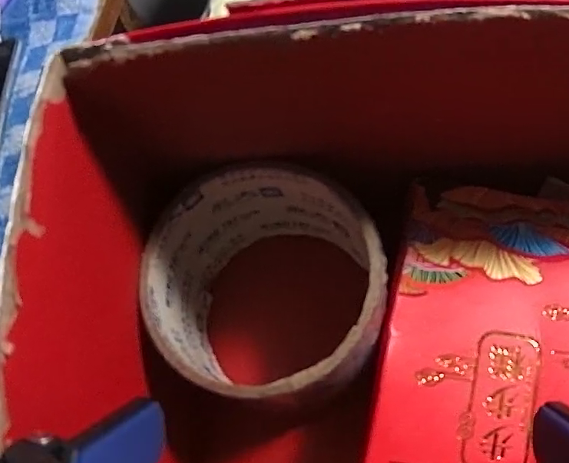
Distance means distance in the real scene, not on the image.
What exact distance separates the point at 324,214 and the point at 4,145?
0.234m

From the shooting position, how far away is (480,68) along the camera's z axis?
0.144m

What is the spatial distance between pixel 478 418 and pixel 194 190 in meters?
0.122

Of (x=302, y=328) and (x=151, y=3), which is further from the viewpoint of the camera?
(x=151, y=3)

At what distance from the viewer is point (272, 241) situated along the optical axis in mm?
247

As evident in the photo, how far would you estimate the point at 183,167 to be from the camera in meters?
0.198

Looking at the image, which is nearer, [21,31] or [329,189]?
[329,189]

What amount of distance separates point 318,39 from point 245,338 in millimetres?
136

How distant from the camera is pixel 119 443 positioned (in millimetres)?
113

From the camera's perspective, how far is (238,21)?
137 millimetres

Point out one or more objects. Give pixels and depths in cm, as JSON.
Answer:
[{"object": "open red cardboard box", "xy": [53, 248], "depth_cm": 13.9}]

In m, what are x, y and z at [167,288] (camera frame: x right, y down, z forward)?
(-0.042, 0.020, 0.202)

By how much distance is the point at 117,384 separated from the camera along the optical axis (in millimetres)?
165

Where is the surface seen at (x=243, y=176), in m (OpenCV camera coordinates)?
(-0.014, -0.019, 0.201)

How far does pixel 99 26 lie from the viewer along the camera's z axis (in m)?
0.362

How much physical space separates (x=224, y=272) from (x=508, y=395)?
130mm

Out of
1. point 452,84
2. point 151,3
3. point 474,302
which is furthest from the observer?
point 151,3

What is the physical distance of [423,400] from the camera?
0.557 ft
